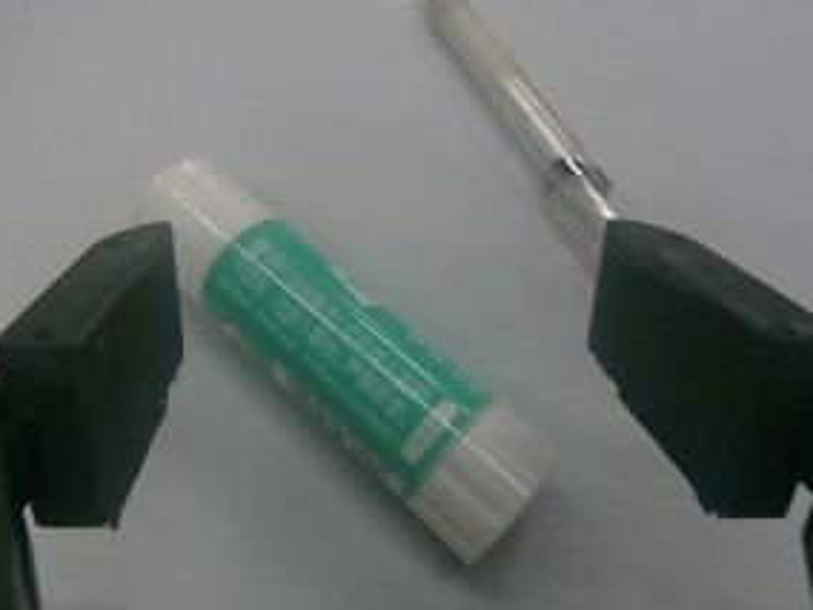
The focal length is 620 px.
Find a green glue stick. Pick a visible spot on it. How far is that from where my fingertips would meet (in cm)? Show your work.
Where the fingertips would meet: at (391, 314), depth: about 11.2 cm
Green glue stick: at (442, 445), depth: about 10.3 cm
Forward = object depth - fingertip depth = 10.3 - 11.2 = -0.9 cm
Right of the fingertips: about 0.8 cm
Down from the fingertips: about 2.1 cm
Straight-line distance = sqrt(forward^2 + right^2 + down^2) = sqrt((-0.9)^2 + 0.8^2 + 2.1^2) = 2.4 cm
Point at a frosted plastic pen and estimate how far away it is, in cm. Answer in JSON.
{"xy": [585, 201], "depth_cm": 14.7}
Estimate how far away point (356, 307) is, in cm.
11.7
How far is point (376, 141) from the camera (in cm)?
17.0
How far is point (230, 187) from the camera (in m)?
0.135
